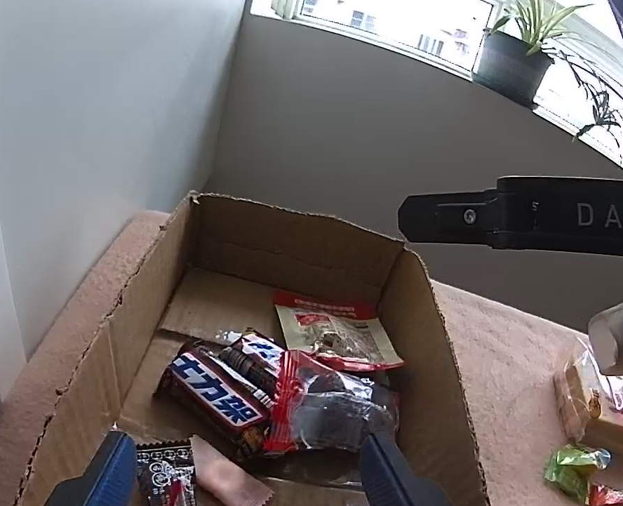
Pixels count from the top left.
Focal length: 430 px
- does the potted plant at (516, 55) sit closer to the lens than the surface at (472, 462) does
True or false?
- False
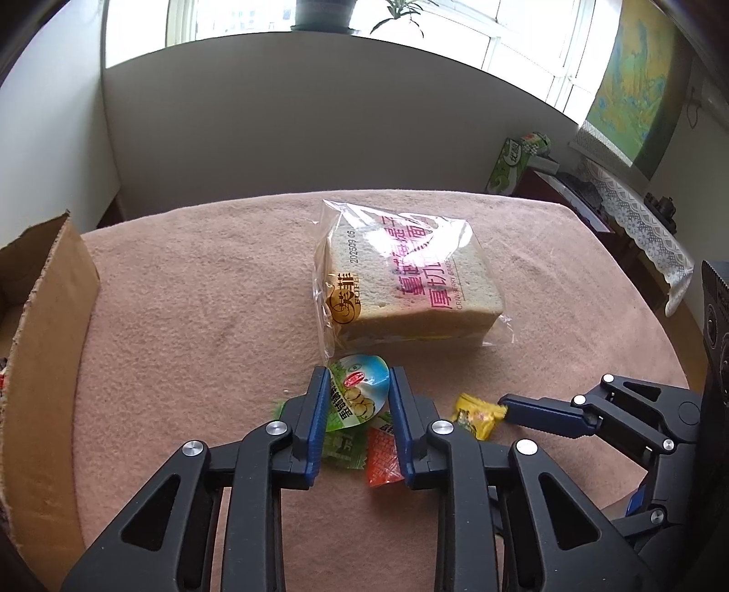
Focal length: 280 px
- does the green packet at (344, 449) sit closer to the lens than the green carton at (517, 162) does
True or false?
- True
